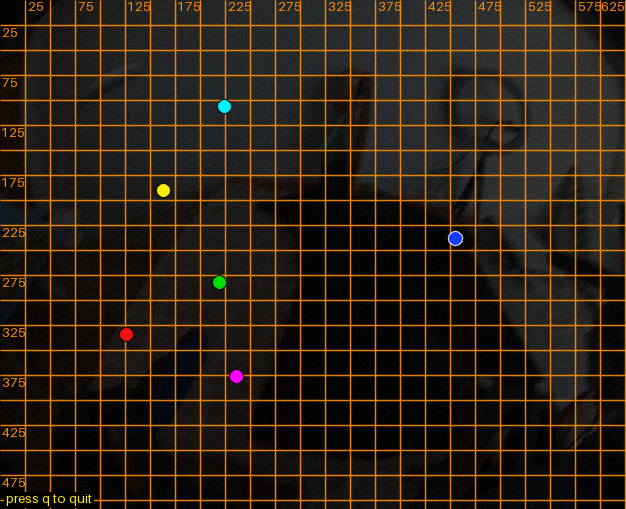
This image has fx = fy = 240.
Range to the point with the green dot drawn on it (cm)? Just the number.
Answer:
31.9
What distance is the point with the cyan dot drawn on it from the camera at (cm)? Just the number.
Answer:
53.1
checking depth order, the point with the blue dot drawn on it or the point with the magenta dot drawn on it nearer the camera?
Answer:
point with the magenta dot drawn on it
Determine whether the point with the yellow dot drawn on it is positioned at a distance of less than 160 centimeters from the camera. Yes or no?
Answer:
yes
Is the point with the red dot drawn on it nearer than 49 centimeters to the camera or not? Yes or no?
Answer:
yes
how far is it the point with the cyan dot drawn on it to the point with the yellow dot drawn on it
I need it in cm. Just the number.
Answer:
36.1
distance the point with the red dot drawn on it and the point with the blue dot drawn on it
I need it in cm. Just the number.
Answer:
61.7
